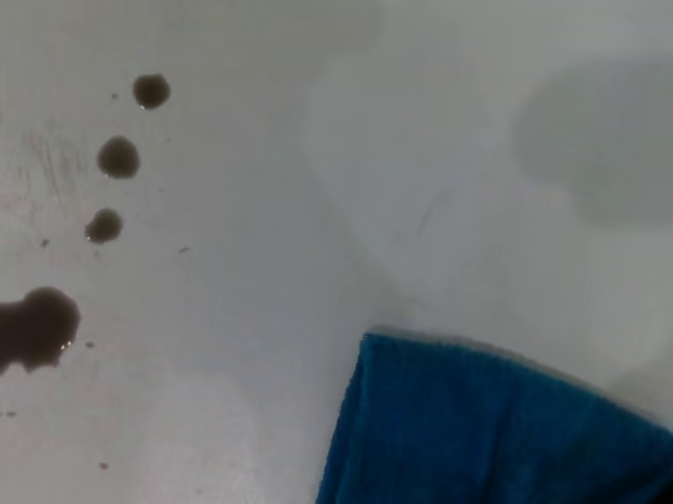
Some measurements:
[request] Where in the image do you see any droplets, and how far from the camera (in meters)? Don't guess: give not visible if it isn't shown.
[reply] (119, 158), 0.218 metres
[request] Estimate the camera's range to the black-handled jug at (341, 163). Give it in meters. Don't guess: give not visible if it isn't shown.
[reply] not visible
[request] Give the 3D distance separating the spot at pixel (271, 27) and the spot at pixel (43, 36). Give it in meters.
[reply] 0.080 metres.
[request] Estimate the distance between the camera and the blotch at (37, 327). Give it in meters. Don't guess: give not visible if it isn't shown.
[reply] 0.211 metres.
